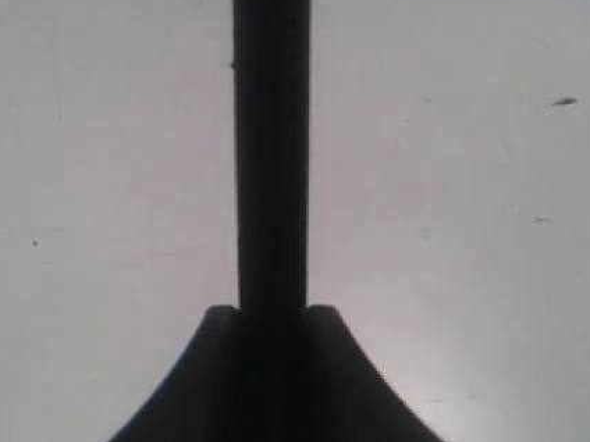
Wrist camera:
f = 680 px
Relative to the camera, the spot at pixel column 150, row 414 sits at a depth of 3 in.
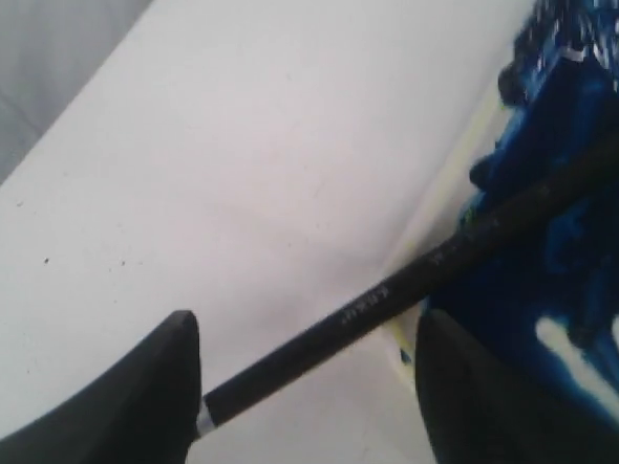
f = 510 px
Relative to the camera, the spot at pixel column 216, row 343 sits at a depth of 7 in.
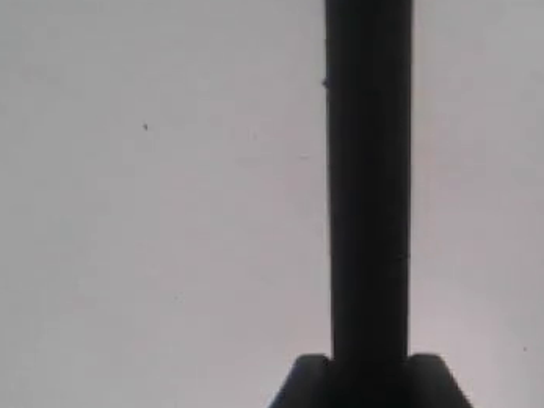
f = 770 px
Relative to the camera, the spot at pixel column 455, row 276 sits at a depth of 11 in.
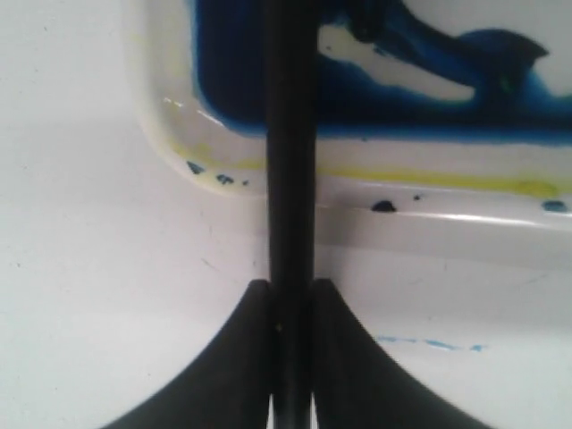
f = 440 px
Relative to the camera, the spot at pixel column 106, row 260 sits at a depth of 6 in.
